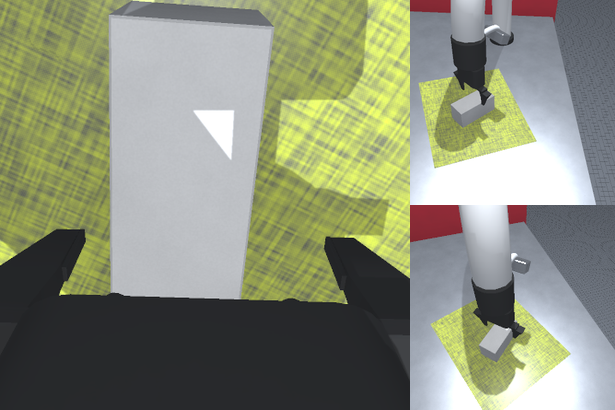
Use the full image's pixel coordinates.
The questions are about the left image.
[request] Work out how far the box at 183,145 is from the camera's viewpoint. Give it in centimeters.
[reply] 16.0 centimeters
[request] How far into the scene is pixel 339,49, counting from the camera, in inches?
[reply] 7.8 inches
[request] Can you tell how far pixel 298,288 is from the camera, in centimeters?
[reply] 24.6 centimeters
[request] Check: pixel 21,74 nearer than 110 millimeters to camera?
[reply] no
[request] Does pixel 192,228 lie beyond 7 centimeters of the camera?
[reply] yes
